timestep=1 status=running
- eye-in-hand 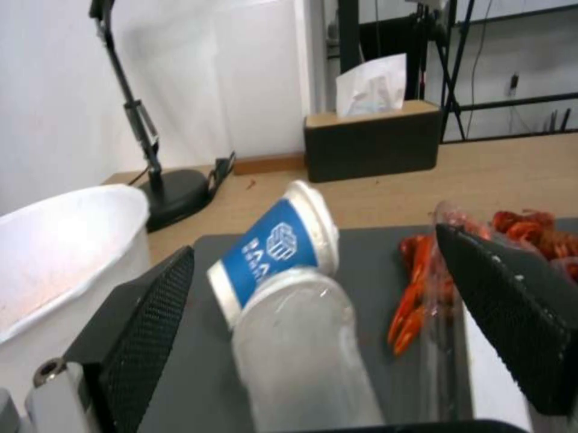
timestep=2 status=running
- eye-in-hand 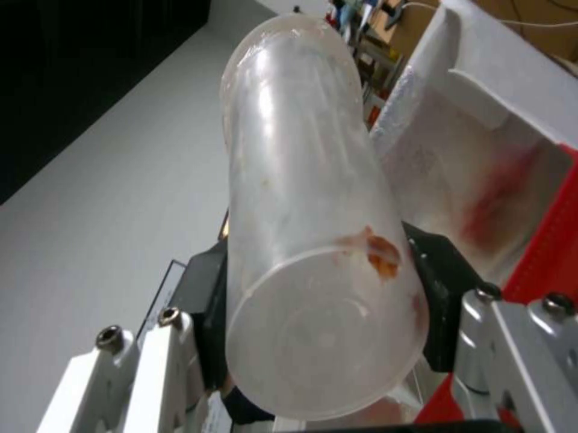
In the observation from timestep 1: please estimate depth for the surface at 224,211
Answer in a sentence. The surface at 224,211 appears at a camera distance of 0.498 metres.
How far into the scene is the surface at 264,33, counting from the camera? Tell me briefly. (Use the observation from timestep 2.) The depth of the surface at 264,33 is 0.145 metres.
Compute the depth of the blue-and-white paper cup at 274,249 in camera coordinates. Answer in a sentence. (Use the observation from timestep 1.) Relative to the camera, the blue-and-white paper cup at 274,249 sits at a depth of 0.271 metres.
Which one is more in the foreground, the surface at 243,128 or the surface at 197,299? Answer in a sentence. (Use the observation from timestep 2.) When the surface at 243,128 and the surface at 197,299 are compared by distance to the camera, the closer is the surface at 197,299.
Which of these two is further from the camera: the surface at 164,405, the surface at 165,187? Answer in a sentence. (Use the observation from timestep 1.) Between the surface at 164,405 and the surface at 165,187, the object deeper in the scene is the surface at 165,187.
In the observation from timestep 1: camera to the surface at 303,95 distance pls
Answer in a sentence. The surface at 303,95 appears at a camera distance of 0.556 metres.
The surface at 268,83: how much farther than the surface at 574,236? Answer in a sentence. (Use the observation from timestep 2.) The distance from the camera to the surface at 268,83 exceeds that to the surface at 574,236 by 0.037 metres.
